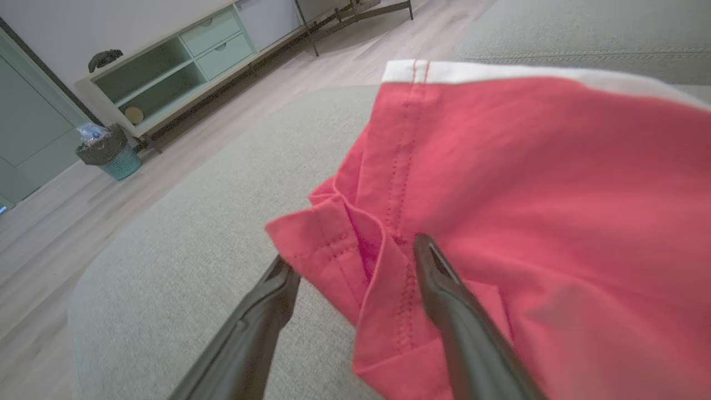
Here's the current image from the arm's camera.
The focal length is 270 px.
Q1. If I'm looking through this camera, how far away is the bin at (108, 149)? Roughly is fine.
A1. 1.4 m

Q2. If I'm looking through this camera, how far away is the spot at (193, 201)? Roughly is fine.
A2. 0.3 m

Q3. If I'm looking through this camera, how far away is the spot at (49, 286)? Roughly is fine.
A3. 1.0 m

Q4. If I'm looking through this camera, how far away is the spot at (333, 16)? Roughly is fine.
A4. 2.5 m

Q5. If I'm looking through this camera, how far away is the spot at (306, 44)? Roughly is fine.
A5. 2.4 m

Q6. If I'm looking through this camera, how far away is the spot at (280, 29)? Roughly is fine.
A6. 2.1 m

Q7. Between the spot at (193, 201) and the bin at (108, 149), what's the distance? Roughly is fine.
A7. 1.6 m

